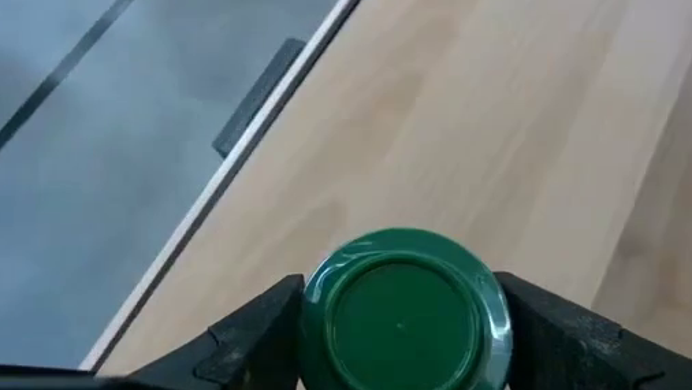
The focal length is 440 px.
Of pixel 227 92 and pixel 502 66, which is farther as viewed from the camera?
pixel 227 92

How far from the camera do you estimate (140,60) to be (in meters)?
1.74

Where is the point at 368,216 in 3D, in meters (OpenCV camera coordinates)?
(0.012, 0.012, 0.240)

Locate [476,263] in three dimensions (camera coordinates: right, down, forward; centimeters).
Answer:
(2.7, 1.4, 9.0)

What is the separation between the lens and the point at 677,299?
23.3 cm

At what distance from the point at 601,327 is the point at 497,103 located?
20.6 cm

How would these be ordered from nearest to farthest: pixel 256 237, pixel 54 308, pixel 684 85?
pixel 256 237
pixel 684 85
pixel 54 308

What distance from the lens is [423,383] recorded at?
81 millimetres

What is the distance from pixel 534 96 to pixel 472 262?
7.76 inches

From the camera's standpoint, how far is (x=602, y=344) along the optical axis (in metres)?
0.07

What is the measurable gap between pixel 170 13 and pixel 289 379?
6.689 feet

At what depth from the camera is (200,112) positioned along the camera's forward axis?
156.2 cm

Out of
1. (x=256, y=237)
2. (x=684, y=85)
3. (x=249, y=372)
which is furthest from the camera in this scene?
(x=684, y=85)

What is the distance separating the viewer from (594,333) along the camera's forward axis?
6.9 centimetres

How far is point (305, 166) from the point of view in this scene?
0.26 meters

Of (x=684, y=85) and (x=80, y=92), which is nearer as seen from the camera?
(x=684, y=85)

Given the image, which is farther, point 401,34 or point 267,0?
point 267,0

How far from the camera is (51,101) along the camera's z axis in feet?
5.67

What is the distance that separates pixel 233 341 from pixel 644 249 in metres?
0.26

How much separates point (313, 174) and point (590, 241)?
0.15 meters

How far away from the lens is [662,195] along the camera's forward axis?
0.852 ft

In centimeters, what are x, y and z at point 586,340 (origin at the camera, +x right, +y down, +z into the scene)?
(3.7, 2.3, 6.7)

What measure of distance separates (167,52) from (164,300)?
1.71m
